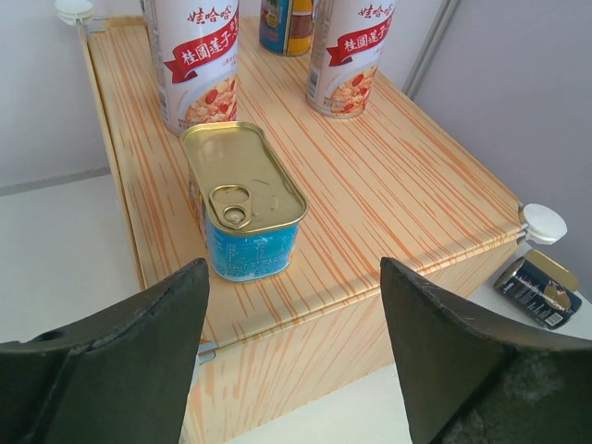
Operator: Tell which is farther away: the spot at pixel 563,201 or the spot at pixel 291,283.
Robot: the spot at pixel 563,201
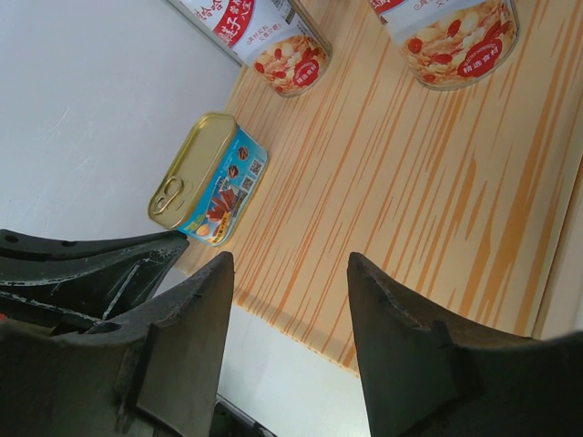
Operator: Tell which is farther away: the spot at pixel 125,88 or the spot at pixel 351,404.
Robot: the spot at pixel 125,88
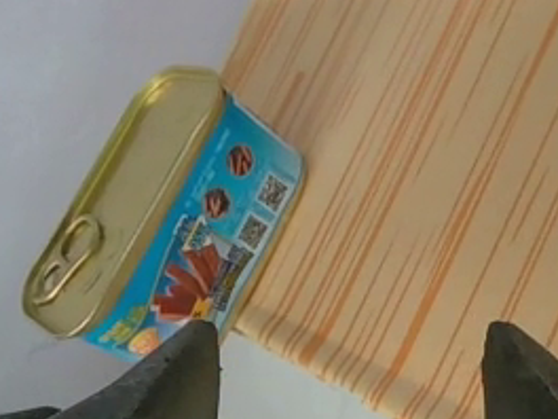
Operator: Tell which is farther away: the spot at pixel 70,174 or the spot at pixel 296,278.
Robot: the spot at pixel 70,174
